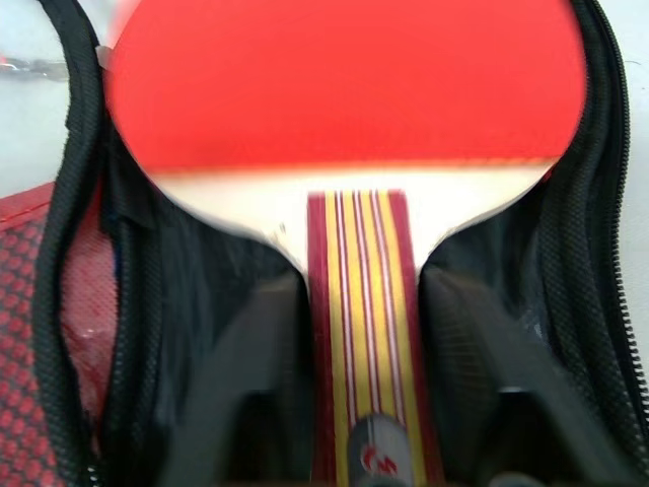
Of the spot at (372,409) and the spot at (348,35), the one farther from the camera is the spot at (348,35).
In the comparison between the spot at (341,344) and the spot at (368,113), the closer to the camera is the spot at (341,344).
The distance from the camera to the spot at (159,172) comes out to 0.10 meters.
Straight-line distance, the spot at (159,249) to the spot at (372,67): 0.08 meters.
